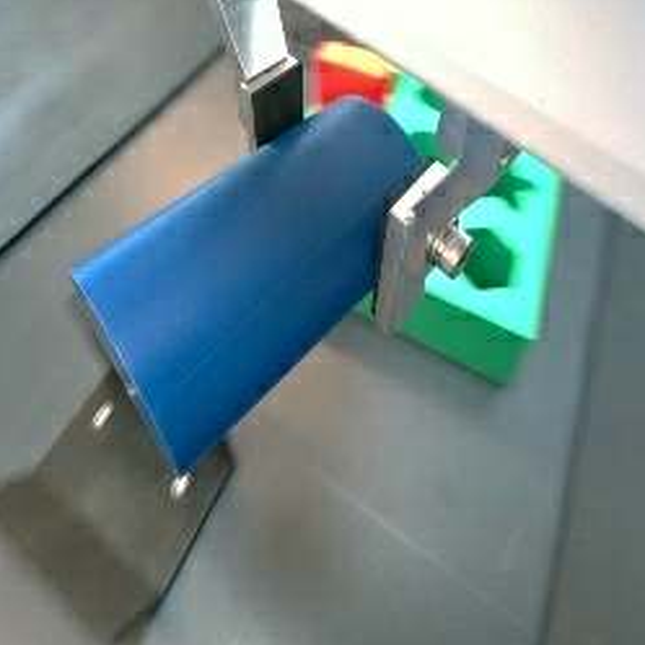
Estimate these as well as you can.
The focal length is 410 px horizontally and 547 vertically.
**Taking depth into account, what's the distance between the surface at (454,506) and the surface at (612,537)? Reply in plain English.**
The direct distance between the surface at (454,506) and the surface at (612,537) works out to 90 mm.

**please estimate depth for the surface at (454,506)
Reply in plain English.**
In this image, the depth of the surface at (454,506) is roughly 277 mm.

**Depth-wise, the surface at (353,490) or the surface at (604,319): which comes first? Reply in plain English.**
Comparing how far the surface at (353,490) and the surface at (604,319) are from the camera, the nearer is the surface at (353,490).

